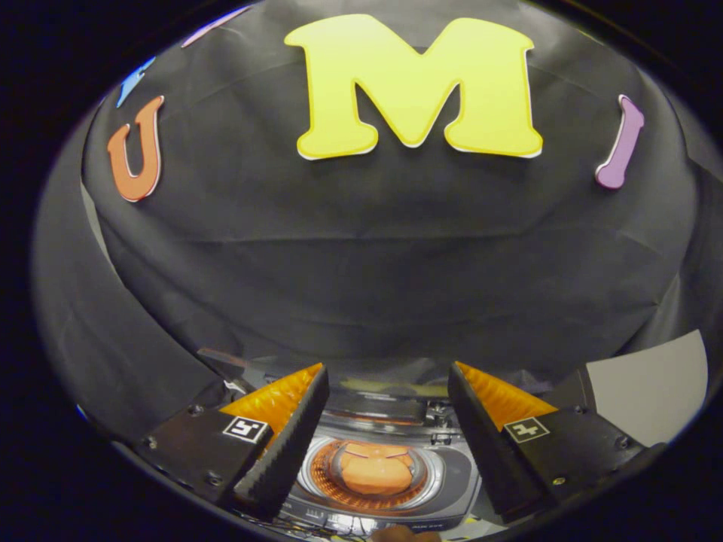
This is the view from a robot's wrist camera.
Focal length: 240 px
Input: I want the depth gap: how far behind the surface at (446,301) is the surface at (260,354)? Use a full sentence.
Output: The surface at (260,354) is more remote from the camera than the surface at (446,301) by 41 centimeters.
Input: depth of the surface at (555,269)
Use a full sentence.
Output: Relative to the camera, the surface at (555,269) sits at a depth of 43 centimeters.
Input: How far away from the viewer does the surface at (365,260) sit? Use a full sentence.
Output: Relative to the camera, the surface at (365,260) sits at a depth of 47 centimeters.
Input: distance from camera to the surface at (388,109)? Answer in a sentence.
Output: The distance from the camera to the surface at (388,109) comes out to 25 centimeters.
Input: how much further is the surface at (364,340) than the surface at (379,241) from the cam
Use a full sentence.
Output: Behind the surface at (379,241), at a greater camera distance, sits the surface at (364,340), by 31 centimeters.
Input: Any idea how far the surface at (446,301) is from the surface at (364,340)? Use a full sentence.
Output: The distance from the surface at (446,301) to the surface at (364,340) is 33 centimeters.
